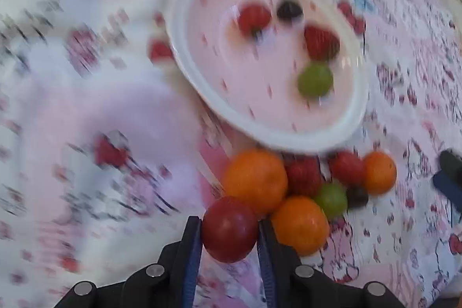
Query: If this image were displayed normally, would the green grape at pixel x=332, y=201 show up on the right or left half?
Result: right
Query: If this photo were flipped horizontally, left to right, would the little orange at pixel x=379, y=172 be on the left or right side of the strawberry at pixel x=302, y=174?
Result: left
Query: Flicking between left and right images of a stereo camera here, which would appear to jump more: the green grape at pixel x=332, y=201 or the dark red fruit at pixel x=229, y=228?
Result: the dark red fruit
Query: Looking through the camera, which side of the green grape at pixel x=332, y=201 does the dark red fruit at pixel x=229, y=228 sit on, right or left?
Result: left
